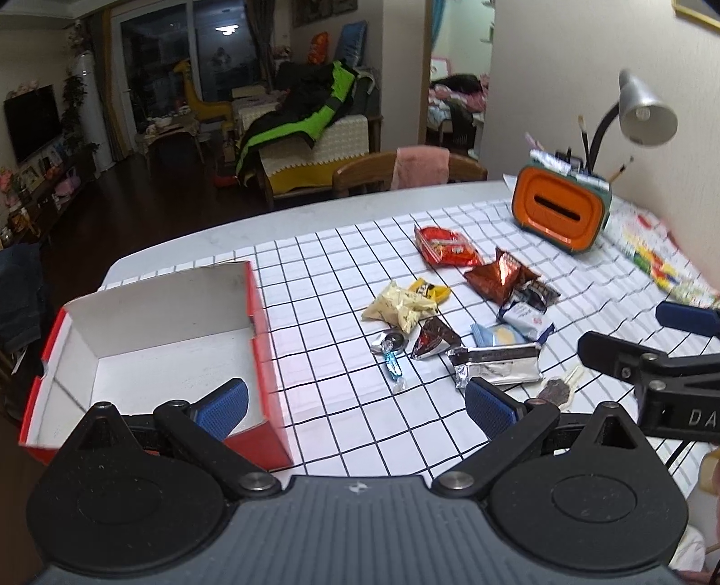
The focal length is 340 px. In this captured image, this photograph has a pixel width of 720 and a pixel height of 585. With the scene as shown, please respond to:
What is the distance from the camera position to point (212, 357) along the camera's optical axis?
398 millimetres

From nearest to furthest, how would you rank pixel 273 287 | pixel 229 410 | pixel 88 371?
1. pixel 229 410
2. pixel 88 371
3. pixel 273 287

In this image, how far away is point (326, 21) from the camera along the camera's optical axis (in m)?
2.307

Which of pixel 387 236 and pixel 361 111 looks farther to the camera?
pixel 361 111

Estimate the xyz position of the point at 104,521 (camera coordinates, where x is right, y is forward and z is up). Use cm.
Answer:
(-4.5, 3.6, -4.0)

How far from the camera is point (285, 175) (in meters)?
1.953

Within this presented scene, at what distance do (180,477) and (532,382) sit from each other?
0.409 metres

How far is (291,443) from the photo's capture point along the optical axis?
12.57 inches

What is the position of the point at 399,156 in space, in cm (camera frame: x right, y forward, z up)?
(10.8, 86.9, 37.1)

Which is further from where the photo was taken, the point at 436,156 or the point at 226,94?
the point at 226,94

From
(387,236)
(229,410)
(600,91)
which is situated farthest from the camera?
(600,91)

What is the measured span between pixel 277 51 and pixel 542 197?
14.849 ft

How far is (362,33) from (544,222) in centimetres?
203.2

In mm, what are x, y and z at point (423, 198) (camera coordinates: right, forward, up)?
(139, 718, 207)

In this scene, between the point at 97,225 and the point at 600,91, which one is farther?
the point at 97,225

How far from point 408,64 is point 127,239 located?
88.48 inches

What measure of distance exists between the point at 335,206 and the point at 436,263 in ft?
0.910

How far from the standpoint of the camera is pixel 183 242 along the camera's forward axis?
60.6 centimetres

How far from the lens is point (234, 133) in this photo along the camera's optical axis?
137.95 inches

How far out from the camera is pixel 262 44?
11.421 ft

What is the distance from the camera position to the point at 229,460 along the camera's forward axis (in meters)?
0.066

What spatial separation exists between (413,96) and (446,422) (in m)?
2.242

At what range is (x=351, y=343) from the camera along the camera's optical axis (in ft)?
1.385
